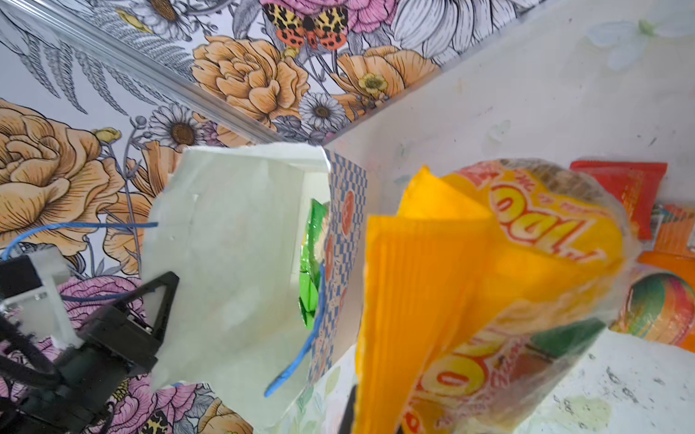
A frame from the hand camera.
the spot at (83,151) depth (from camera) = 65 cm
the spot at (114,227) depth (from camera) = 64 cm
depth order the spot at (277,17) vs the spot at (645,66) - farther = the spot at (277,17)
